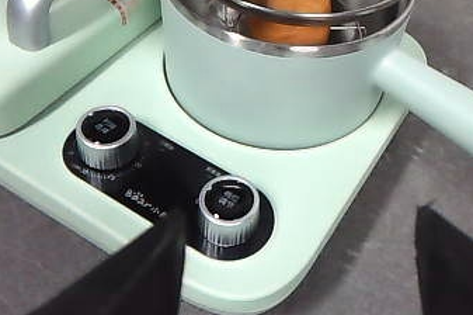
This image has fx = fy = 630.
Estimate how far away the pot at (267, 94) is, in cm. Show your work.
Actual span ≈ 14.4 cm
Edges: (196, 119), (408, 16)
Apparent span = √((408 − 196)² + (119 − 16)²) = 236 px
Depth = focal length × actual span ÷ apparent span = 630 × 14.4 ÷ 236 = 38.4 cm
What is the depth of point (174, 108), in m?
0.404
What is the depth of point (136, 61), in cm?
42.7
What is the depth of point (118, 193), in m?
0.350
